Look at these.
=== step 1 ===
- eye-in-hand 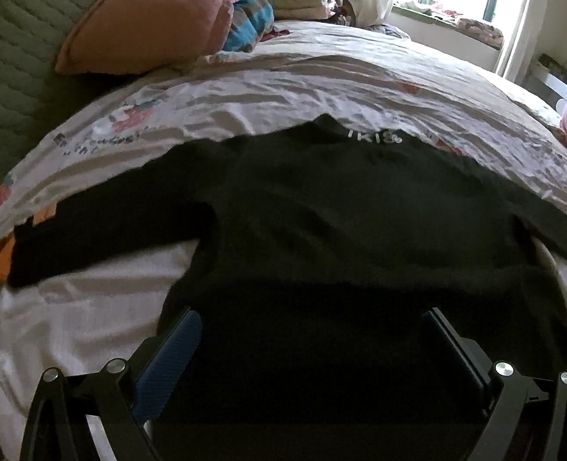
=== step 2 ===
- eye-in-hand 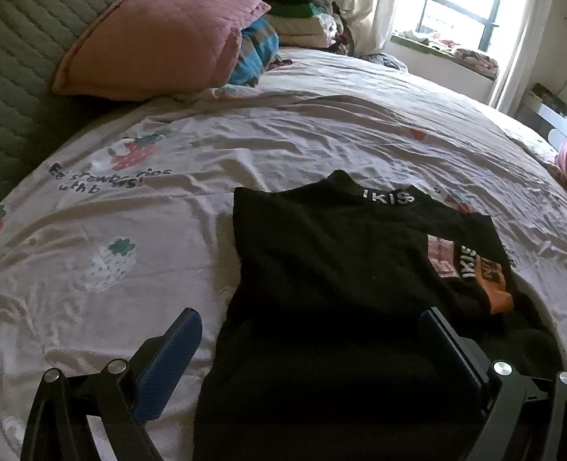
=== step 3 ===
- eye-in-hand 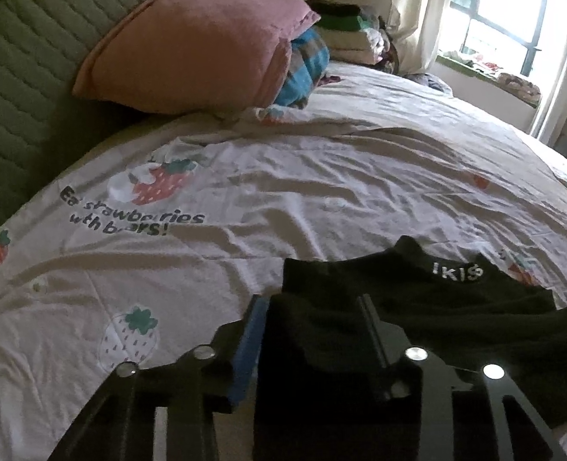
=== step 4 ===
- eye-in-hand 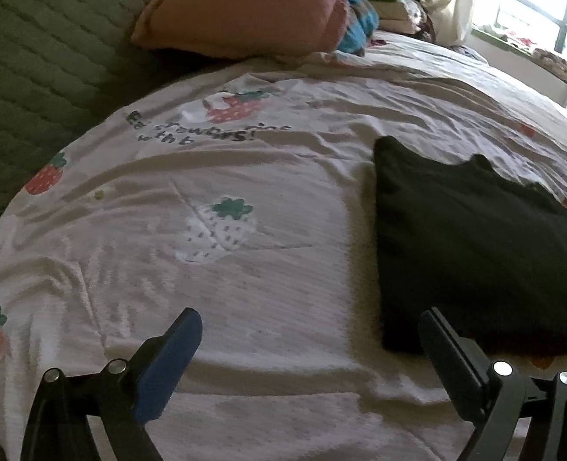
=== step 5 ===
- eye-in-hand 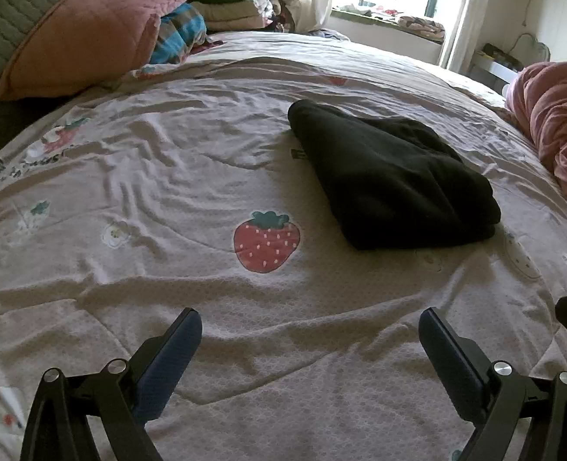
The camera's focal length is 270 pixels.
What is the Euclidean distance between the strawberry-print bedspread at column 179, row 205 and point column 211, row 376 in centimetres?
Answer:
17.3
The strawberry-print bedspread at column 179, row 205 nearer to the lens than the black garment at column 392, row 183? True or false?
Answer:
False
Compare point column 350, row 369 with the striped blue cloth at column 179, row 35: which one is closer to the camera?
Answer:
point column 350, row 369
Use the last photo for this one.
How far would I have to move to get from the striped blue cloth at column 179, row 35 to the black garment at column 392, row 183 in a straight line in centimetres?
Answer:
75.9
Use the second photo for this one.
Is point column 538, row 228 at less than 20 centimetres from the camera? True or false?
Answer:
False
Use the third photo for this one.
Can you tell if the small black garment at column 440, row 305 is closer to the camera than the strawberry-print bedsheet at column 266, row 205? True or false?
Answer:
True
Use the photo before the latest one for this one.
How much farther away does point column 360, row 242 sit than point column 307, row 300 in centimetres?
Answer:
3.4
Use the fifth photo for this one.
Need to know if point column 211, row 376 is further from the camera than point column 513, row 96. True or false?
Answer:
False
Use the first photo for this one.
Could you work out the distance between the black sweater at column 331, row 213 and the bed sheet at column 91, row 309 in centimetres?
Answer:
24.7
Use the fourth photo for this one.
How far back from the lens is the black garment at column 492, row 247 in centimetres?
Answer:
17.4
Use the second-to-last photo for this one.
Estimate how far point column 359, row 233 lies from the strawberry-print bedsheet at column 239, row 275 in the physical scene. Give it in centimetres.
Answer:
10.2
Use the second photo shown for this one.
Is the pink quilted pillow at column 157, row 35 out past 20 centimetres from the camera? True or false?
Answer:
True
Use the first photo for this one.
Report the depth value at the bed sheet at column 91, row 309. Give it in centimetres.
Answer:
18.0
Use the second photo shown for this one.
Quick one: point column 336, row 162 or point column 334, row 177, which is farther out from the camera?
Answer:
point column 336, row 162
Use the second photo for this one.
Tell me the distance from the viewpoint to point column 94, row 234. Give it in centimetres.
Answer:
27.8
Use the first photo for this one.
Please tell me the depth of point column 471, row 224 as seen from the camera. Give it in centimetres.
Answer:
26.4
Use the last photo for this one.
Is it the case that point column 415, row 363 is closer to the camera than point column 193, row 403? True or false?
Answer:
False
